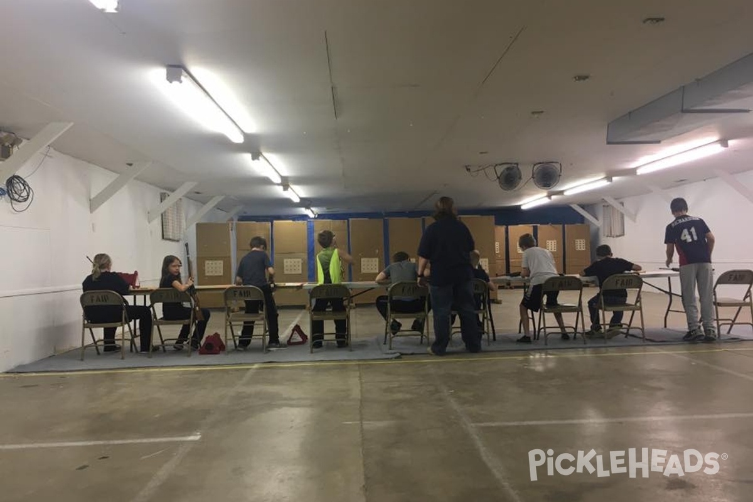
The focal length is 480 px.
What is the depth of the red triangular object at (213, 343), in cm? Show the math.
Edges: (199, 349), (225, 349)
True size ≈ 32.7 cm
Size in the image = 225 - 199 = 26 px
Distance from the camera = focal length * true size / size in the image = 480 * 32.7 / 26 = 603.7 cm
